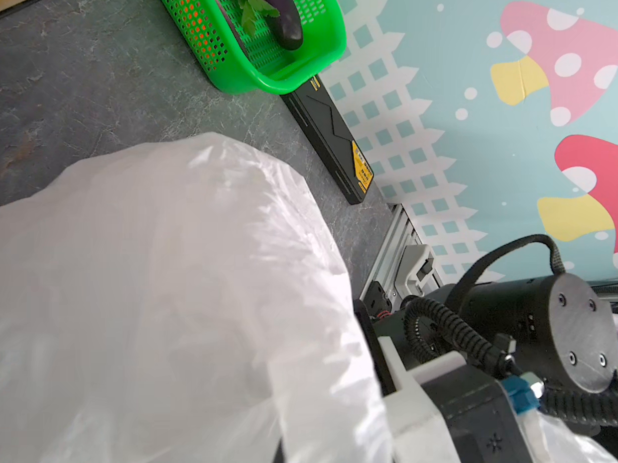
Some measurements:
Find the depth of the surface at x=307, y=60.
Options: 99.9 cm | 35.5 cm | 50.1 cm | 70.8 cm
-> 50.1 cm
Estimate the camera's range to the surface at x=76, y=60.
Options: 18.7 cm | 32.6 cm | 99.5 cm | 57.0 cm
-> 32.6 cm
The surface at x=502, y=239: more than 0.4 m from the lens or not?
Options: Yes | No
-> Yes
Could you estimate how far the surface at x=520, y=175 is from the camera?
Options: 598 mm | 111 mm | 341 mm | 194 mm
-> 598 mm
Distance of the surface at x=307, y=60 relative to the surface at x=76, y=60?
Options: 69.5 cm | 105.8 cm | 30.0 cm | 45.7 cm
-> 30.0 cm
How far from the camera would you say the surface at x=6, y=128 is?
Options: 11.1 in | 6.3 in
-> 11.1 in
